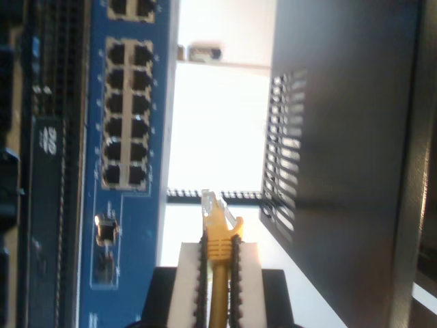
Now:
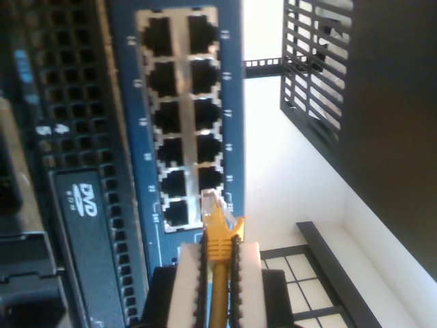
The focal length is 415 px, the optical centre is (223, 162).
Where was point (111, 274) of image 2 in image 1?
[55, 204]
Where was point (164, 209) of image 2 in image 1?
[103, 170]
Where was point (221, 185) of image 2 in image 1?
[145, 160]
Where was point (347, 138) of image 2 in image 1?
[299, 226]
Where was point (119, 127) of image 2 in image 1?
[81, 97]
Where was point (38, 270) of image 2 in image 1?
[7, 187]
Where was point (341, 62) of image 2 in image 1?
[297, 165]
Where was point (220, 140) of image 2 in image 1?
[148, 126]
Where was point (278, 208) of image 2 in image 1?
out of view
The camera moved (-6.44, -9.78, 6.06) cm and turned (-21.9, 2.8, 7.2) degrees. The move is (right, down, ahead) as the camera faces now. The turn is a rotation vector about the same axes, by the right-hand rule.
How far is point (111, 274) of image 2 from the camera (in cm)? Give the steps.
Match in image 1: (55, 204)
Lens distortion: small
With the camera's turn undone = (55, 204) rotated by (21.9, -2.8, -7.2) degrees = (23, 65)
Shift in y = 65 - 274 = -209 px
Pixels from centre = 65 - 162 = -97 px
Depth = (focal length * move down - pixels from centre * move ahead) / shift = (415 * (-9.78) - (-97) * 6.06) / (-209) = (-4058.7 - (-587.82)) / (-209) = -3470.88 / (-209) = 16.6 cm
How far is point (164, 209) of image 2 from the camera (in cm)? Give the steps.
Match in image 1: (103, 170)
Lens distortion: small
With the camera's turn undone = (103, 170) rotated by (21.9, -2.8, -7.2) degrees = (64, 22)
Shift in y = 22 - 209 = -187 px
Pixels from centre = 22 - 162 = -140 px
Depth = (focal length * move down - pixels from centre * move ahead) / shift = (415 * (-9.78) - (-140) * 6.06) / (-187) = (-4058.7 - (-848.4)) / (-187) = -3210.3 / (-187) = 17.2 cm
